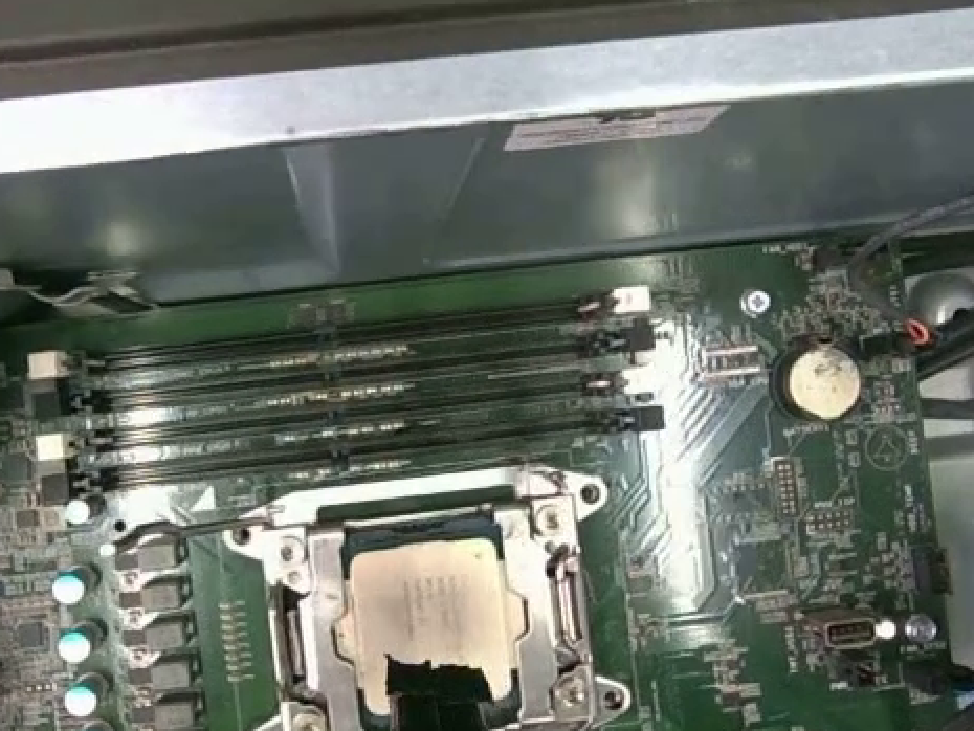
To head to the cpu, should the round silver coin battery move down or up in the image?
Down
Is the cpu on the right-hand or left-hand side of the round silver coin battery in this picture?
Left
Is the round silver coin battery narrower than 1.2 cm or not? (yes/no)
No
